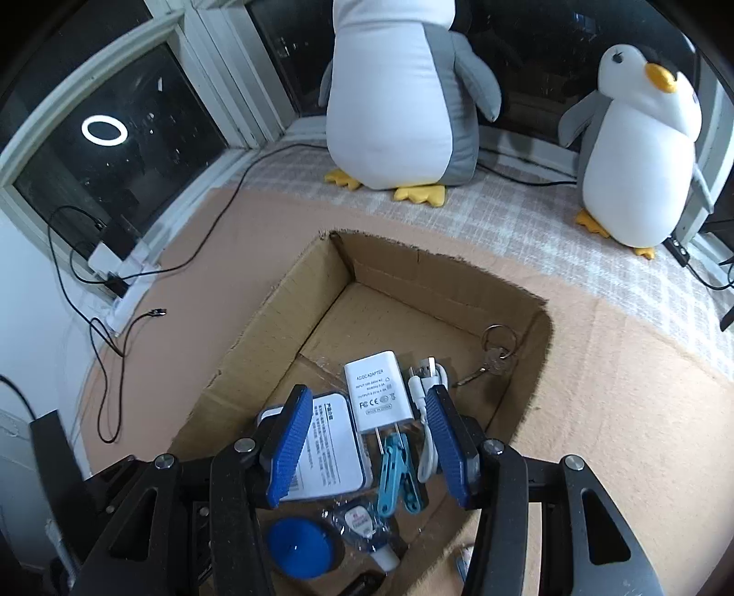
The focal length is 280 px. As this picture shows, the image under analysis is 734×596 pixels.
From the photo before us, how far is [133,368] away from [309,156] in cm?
41.8

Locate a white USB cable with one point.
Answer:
(418, 391)

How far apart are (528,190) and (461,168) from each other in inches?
3.39

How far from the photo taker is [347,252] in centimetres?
22.4

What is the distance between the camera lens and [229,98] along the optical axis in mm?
358

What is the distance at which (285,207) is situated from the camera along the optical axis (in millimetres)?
336

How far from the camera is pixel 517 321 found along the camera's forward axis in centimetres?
16.1

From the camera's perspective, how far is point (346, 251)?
0.223m

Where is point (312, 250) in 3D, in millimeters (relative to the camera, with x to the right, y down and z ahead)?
(-41, -50, 199)

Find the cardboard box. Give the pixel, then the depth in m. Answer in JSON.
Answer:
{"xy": [294, 294], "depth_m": 0.202}

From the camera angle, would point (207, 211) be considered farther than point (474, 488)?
Yes

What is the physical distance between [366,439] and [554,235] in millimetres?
251

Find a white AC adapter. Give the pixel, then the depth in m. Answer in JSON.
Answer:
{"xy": [379, 391], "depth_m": 0.172}

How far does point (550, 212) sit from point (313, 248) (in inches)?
9.65

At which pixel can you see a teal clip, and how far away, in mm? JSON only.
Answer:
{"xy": [395, 477], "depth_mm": 149}

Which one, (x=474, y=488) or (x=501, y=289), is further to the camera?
(x=501, y=289)

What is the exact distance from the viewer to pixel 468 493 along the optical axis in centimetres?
6.3

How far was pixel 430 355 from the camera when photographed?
19.9cm

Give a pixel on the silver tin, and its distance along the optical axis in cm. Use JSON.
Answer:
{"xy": [328, 454], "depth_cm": 16.0}

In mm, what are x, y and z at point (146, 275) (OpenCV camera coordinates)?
(-353, -68, 346)

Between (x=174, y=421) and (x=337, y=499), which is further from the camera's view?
(x=174, y=421)

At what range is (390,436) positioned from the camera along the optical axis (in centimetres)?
16.2
